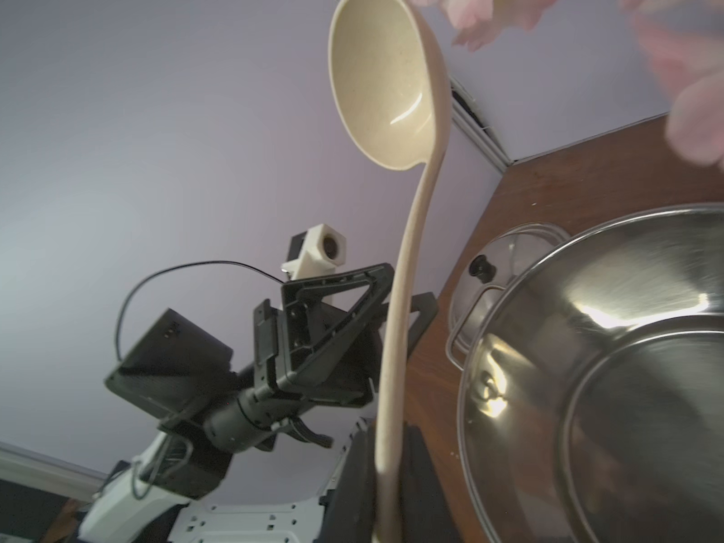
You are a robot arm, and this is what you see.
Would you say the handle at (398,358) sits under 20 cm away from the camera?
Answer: Yes
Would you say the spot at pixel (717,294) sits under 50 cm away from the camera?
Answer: Yes
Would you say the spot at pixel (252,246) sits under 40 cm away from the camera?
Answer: No
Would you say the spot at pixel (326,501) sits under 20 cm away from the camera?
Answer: No
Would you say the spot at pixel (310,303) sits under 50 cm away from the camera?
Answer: Yes
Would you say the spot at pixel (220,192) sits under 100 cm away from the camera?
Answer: Yes
